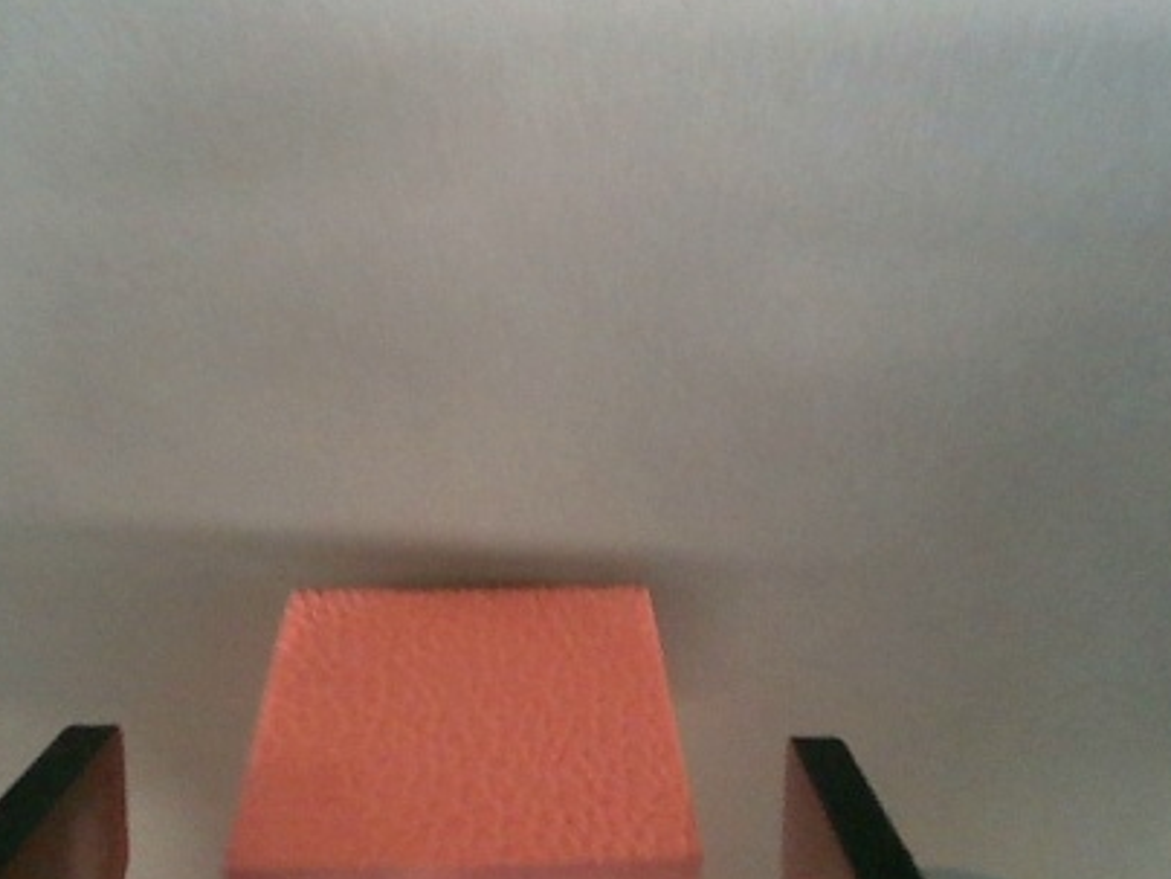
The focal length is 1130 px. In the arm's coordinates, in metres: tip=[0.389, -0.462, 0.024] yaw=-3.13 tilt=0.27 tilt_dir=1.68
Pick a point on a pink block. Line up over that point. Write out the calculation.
Pink block: pixel (465, 871)
Spot straight below the gripper: (457, 794)
Error right in the picture ~ 0.002 m
Error up in the picture ~ 0.012 m (measured parallel to the ground, though from here the point appears below the landing spot)
Picture right, in the arm's axes = (cos(yaw), sin(yaw)) = (cos(-3.13), sin(-3.13)) = (-1.000, -0.012)
Picture up, in the arm's axes = (-sin(yaw), cos(yaw)) = (0.012, -1.000)
Move = error right * picture right + error up * picture up = 0.002 * (-1.000, -0.012) + 0.012 * (0.012, -1.000) = (-0.002, -0.012) m
Goal = tip + move = (0.389, -0.462) + (-0.002, -0.012) = (0.387, -0.474) m
Distance to move = sqrt((-0.002)**2 + (-0.012)**2) = 0.012 m
Already lined up (within 0.02 m)? 0.012 < 0.02, so yes
